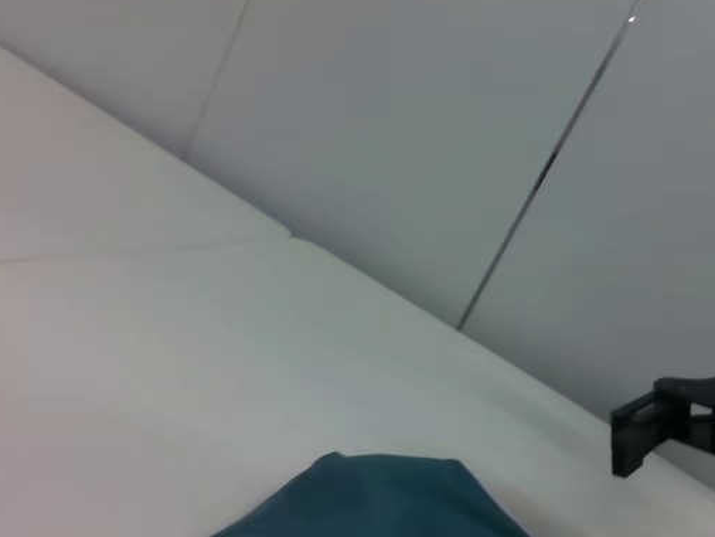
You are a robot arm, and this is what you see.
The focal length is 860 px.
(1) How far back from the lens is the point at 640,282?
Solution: 858 millimeters.
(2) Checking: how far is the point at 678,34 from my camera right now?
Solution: 819 millimeters.
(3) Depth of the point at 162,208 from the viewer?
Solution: 815 millimeters.
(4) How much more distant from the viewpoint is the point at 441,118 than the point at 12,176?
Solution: 204 millimeters.
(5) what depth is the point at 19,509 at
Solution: 365 millimeters.
